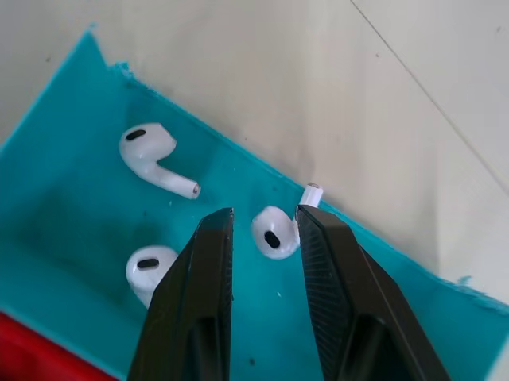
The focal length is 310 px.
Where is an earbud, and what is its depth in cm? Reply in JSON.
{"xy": [145, 143], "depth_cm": 10.8}
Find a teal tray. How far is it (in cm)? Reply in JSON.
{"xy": [75, 277], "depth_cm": 11.3}
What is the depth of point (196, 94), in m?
0.135
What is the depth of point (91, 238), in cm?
11.6
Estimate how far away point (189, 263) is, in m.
0.067
